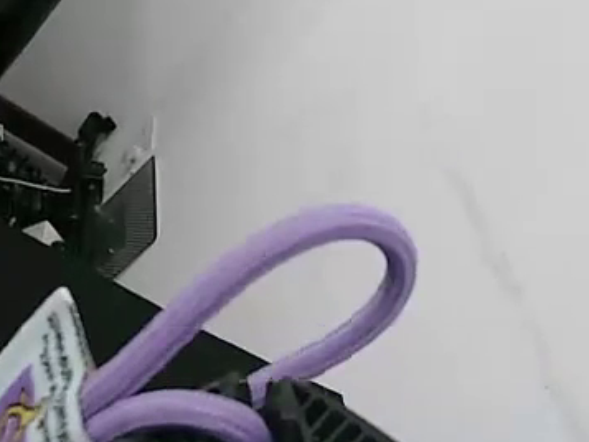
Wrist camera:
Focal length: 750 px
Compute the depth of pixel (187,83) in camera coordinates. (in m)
1.687

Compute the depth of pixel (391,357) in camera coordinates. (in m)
0.786

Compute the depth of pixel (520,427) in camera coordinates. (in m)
0.627

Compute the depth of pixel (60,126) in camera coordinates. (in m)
1.942

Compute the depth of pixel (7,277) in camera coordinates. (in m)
0.563

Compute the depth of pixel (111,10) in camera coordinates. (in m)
1.767

